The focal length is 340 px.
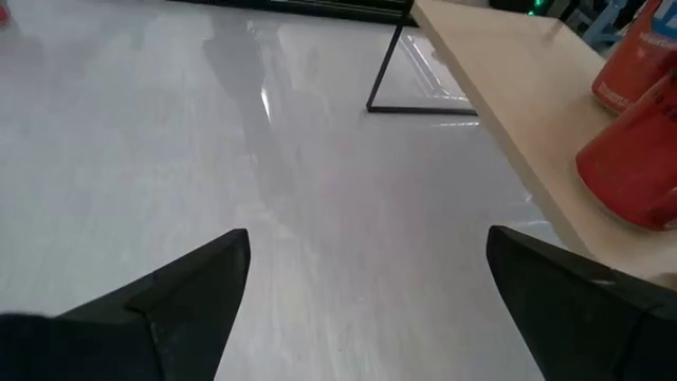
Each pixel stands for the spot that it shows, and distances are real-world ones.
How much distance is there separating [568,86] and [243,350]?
13.65 inches

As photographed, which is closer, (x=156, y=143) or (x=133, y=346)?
(x=133, y=346)

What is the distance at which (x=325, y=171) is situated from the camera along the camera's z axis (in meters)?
0.37

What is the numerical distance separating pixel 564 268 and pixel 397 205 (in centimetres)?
29.1

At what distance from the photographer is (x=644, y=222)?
189 millimetres

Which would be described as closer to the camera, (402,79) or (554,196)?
(554,196)

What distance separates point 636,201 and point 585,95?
0.490ft

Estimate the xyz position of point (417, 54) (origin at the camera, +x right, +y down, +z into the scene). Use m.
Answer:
(0.134, -0.223, 0.573)

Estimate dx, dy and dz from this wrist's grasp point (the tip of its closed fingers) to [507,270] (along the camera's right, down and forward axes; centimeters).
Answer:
(3.7, 0.5, -1.3)

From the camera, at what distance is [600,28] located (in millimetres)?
2432

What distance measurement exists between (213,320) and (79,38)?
0.48 metres

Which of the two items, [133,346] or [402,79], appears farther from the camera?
[402,79]

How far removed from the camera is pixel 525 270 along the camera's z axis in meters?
0.09

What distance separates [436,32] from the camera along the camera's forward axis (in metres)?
0.30

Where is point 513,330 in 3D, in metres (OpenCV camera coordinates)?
(0.159, 0.129, 0.308)

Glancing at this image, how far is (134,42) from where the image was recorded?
42.9 cm

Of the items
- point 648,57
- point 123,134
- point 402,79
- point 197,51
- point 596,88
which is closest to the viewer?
point 648,57

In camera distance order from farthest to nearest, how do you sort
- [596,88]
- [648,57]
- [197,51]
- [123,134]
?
1. [197,51]
2. [123,134]
3. [596,88]
4. [648,57]

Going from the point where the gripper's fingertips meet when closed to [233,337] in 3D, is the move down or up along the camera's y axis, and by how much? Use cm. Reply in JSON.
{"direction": "down", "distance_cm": 9.2}

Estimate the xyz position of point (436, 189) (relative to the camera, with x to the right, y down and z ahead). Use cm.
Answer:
(11.4, 0.2, 39.3)

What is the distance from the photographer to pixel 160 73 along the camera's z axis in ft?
1.33

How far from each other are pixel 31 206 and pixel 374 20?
556mm

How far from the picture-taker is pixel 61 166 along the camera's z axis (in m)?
0.30

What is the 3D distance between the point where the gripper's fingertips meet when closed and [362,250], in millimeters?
218

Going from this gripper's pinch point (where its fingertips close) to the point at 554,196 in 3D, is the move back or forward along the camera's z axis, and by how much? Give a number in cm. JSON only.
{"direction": "forward", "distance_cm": 9.8}

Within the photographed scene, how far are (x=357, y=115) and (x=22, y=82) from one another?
362mm

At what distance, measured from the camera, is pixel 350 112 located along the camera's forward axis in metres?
0.44
